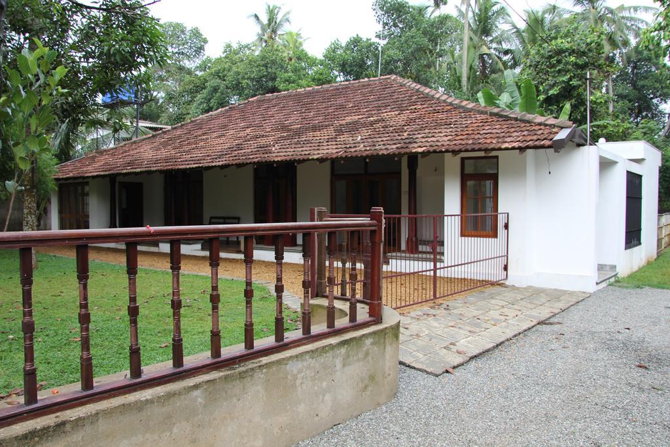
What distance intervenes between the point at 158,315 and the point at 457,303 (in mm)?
4164

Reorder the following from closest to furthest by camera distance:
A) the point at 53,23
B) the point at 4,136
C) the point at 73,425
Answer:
the point at 73,425 < the point at 4,136 < the point at 53,23

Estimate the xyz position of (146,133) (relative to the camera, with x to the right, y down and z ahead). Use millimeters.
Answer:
(-9192, -4365, 22406)

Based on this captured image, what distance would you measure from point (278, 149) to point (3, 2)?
27.1ft

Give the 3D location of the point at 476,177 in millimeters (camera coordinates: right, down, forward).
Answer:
(2823, -930, 9211)

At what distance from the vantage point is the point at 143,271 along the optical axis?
372 inches

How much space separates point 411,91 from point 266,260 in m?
5.98

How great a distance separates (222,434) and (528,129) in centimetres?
781

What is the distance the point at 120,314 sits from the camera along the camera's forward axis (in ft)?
18.3

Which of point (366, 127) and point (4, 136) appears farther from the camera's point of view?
point (366, 127)

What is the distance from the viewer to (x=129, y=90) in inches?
447

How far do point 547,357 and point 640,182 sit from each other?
8.96 meters

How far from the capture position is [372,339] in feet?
11.0

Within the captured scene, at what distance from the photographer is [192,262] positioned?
1172 cm

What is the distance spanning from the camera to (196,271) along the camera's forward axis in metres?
9.86

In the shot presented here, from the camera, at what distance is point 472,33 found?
27.5m

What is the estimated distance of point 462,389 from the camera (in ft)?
12.7

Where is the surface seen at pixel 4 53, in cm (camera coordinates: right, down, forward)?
(-653, -335, 910)

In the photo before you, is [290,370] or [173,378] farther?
[290,370]

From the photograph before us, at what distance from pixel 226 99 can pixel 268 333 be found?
22.1 meters

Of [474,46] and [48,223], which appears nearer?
[48,223]

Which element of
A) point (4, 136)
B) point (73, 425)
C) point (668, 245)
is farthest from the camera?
point (668, 245)

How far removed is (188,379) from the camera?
235cm
